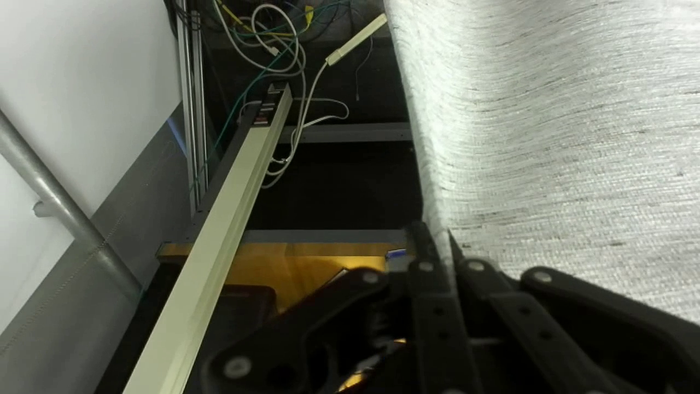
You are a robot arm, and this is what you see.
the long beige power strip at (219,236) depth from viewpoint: 97.7 centimeters.
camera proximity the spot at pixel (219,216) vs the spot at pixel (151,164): The spot at pixel (219,216).
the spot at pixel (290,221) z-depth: 137.1 centimeters.
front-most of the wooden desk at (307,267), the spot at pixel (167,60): The wooden desk at (307,267).
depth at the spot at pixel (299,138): 141.9 centimeters.
